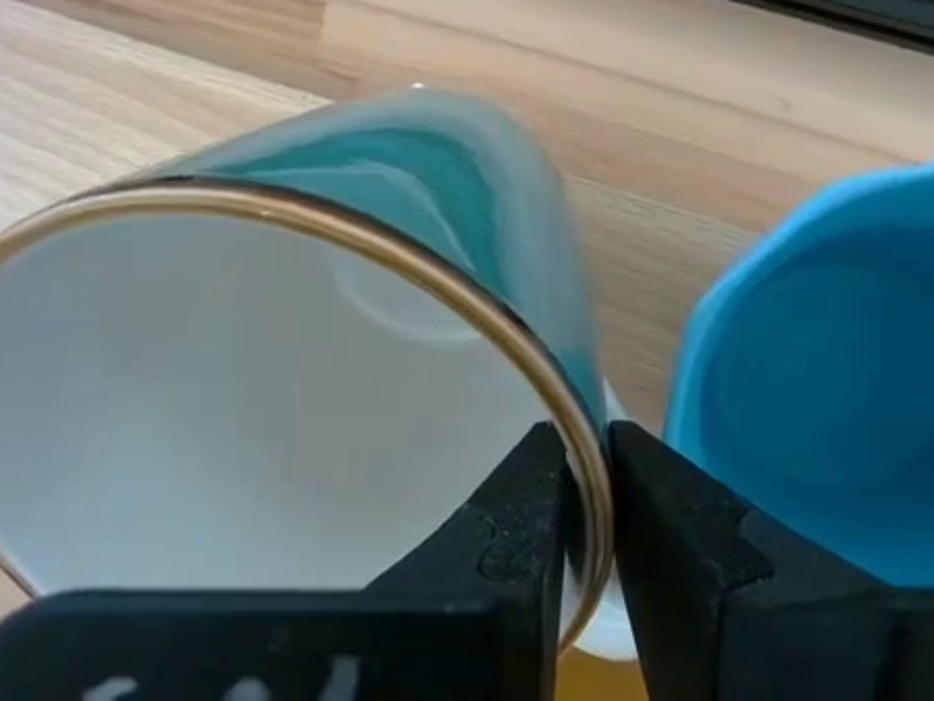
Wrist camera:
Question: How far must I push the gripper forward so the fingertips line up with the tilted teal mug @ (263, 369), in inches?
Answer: About 1.1 inches, forward only.

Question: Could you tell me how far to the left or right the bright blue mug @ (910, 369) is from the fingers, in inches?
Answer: Looks like 3.5 inches right.

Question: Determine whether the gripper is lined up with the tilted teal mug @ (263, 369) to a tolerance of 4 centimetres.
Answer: No.

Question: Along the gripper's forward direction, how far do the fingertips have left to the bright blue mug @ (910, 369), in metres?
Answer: About 0.064 metres, forward only.

